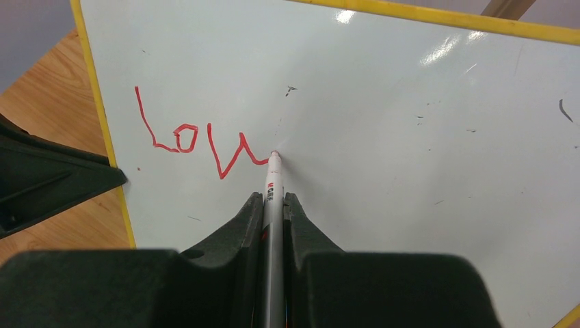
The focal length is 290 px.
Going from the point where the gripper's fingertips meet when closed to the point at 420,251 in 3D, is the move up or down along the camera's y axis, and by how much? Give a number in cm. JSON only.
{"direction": "down", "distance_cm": 3.8}

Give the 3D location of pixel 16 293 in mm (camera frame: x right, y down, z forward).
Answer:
(-29, 14, 31)

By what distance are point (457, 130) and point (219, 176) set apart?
15.1 centimetres

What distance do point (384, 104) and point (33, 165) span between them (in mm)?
237

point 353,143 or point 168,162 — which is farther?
point 168,162

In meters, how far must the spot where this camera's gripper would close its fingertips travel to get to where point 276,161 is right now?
0.030

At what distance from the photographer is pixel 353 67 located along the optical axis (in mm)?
147

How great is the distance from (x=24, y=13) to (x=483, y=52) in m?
0.623

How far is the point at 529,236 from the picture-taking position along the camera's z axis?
0.167 m

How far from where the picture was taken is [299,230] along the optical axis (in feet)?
0.311

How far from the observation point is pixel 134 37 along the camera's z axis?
0.173 metres

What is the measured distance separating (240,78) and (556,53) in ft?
0.489

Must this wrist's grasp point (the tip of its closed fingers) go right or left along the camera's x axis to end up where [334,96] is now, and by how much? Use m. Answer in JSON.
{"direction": "right", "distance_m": 0.031}

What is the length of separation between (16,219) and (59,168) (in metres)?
0.044

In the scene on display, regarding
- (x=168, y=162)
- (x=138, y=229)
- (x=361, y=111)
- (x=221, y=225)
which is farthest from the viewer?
(x=138, y=229)

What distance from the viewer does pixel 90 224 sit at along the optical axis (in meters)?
0.360

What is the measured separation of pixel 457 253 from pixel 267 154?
5.33 inches

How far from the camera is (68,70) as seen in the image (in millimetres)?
452

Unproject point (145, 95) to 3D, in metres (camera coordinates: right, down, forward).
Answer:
(-0.093, -0.044, 0.192)

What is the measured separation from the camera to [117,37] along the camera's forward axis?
175 millimetres

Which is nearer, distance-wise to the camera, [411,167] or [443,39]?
[443,39]

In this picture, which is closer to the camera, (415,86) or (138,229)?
(415,86)

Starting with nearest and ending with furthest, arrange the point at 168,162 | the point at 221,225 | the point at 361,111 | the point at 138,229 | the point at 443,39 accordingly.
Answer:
the point at 443,39, the point at 361,111, the point at 168,162, the point at 221,225, the point at 138,229

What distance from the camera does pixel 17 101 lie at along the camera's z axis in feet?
1.432

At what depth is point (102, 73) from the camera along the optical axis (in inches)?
7.47

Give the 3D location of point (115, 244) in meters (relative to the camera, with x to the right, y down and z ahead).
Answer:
(-0.206, 0.098, 0.350)

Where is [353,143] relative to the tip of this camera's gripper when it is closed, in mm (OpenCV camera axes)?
(44, -31, 18)
